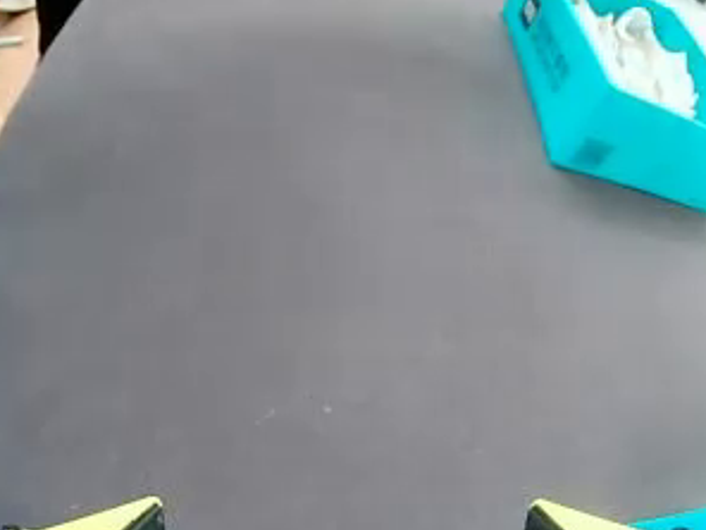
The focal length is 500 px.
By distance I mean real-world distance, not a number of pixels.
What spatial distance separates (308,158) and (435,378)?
0.249 metres

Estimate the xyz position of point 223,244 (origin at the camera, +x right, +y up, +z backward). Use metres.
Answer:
(-0.114, 0.019, -0.432)

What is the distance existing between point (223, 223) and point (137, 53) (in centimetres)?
29.1

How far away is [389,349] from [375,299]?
4.7cm

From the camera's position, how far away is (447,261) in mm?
468

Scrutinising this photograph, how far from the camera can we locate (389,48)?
24.54 inches

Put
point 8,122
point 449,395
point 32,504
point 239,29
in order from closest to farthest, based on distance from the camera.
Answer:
1. point 32,504
2. point 449,395
3. point 8,122
4. point 239,29

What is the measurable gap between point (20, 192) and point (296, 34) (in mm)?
387

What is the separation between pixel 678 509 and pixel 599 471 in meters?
0.117

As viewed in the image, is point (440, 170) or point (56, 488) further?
point (440, 170)

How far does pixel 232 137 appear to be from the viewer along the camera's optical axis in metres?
0.496

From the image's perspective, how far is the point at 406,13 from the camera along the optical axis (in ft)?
2.245

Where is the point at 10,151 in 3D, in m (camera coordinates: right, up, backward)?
(-0.367, 0.135, -0.443)

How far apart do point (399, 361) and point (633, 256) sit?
1.081ft

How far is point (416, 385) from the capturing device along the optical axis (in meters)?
0.400

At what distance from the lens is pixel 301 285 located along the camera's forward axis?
0.426 m

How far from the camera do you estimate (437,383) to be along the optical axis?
0.405 m

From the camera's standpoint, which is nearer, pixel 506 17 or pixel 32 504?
pixel 32 504

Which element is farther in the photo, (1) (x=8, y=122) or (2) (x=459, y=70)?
(2) (x=459, y=70)

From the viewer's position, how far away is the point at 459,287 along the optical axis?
1.494 feet

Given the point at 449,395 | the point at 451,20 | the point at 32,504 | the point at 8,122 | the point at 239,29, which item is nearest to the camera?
the point at 32,504

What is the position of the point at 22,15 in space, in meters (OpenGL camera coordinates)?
(-1.457, 1.178, -1.697)

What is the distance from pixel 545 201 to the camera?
0.536 meters
